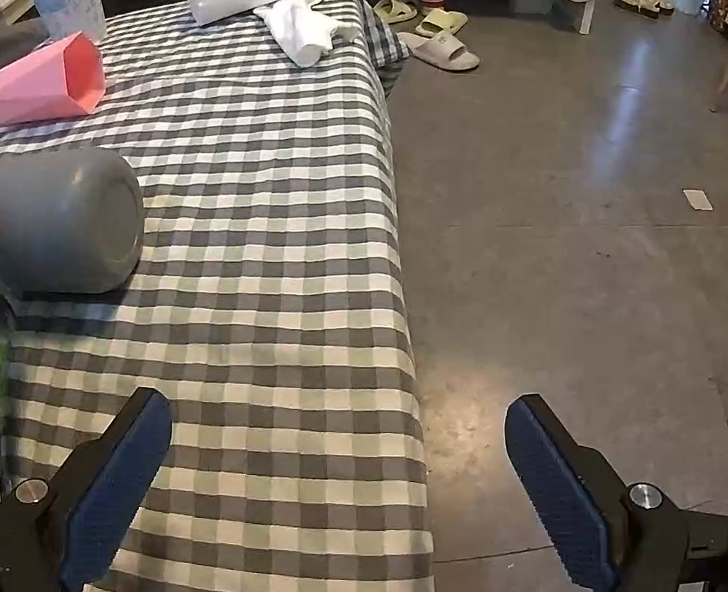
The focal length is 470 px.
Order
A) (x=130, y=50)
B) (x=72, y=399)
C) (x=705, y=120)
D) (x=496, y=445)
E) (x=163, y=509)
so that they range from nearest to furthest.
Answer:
(x=163, y=509) → (x=72, y=399) → (x=130, y=50) → (x=496, y=445) → (x=705, y=120)

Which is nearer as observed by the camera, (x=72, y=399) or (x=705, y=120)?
(x=72, y=399)

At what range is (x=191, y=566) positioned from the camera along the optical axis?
0.14 meters

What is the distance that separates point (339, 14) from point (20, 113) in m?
0.30

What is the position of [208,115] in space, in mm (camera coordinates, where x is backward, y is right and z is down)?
(-293, -106, -123)

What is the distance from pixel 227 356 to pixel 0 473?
11.7 centimetres

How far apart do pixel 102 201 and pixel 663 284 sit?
975mm

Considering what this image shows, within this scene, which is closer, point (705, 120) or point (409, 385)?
point (409, 385)

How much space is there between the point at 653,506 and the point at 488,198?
94.0 cm

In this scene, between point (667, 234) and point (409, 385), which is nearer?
point (409, 385)

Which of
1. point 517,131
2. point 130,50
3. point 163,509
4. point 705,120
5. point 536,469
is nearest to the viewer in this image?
point 536,469

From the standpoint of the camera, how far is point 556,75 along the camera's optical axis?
125.4 cm

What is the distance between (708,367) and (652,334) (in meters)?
0.15

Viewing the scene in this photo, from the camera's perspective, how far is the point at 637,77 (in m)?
1.29

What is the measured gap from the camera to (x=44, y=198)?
16.5cm

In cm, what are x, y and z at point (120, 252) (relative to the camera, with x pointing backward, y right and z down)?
(-20.1, -11.4, -1.9)

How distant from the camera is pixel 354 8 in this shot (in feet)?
1.31

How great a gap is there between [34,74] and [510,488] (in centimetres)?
75.0

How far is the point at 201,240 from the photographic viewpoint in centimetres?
22.9

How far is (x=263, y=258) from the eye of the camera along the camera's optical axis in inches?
8.76

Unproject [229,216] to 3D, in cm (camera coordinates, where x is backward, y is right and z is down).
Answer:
(-23.9, -7.1, -4.1)

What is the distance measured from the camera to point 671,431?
2.170ft

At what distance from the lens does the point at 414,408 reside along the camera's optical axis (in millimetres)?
186
